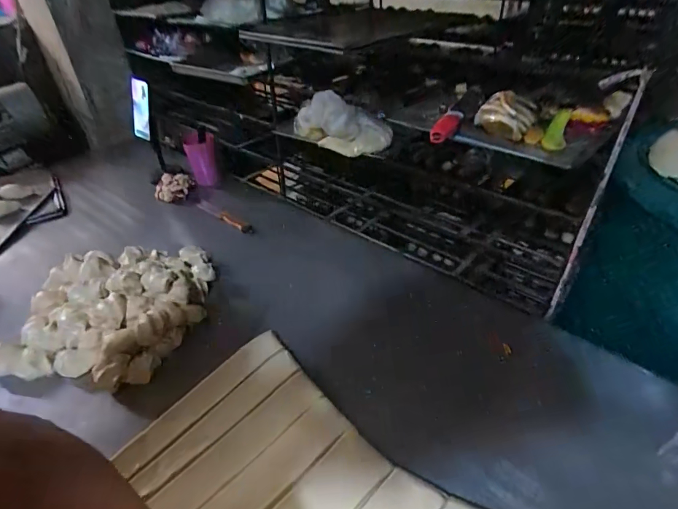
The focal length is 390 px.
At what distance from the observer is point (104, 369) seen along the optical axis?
0.622m

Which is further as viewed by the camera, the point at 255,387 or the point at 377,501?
the point at 255,387

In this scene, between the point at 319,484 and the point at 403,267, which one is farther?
the point at 403,267

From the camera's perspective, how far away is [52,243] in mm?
1030

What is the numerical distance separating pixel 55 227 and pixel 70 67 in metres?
0.642

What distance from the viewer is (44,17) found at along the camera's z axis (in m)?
1.232

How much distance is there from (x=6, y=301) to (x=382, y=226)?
0.970 metres

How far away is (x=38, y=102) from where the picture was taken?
1.284m

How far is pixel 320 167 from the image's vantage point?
98.3 cm

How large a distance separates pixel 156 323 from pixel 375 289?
528mm

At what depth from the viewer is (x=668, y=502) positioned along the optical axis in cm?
48.7

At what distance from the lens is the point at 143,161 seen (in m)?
1.400

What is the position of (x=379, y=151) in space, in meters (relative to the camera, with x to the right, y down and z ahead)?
(0.088, -0.225, 0.860)

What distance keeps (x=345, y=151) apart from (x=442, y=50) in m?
0.582

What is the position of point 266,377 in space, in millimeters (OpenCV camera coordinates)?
(-116, 196, 626)

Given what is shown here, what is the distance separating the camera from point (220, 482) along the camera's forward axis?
0.515 metres

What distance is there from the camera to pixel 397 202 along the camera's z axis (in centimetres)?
103.9

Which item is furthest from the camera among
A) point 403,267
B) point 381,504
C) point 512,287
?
point 512,287

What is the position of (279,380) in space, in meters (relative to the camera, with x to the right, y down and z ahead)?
(-0.095, 0.199, 0.624)

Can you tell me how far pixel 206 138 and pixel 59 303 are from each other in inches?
24.39

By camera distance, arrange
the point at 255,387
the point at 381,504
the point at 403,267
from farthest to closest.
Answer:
1. the point at 403,267
2. the point at 255,387
3. the point at 381,504

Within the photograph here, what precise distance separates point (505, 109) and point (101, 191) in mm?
1085

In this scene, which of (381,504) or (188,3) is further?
(188,3)
